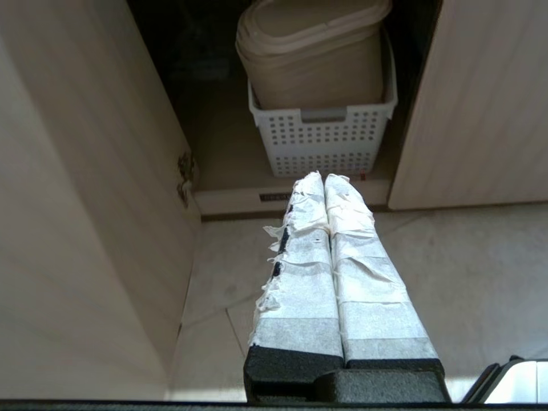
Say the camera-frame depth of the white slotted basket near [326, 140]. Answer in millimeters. It's about 693 mm away.
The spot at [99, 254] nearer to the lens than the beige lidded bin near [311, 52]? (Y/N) Y
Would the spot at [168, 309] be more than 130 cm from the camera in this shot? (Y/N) N
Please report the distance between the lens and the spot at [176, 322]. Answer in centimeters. About 66.6 cm from the camera.
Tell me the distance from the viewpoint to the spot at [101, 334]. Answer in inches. 17.8 in.
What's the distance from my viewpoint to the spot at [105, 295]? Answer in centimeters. The depth is 46.0 cm.
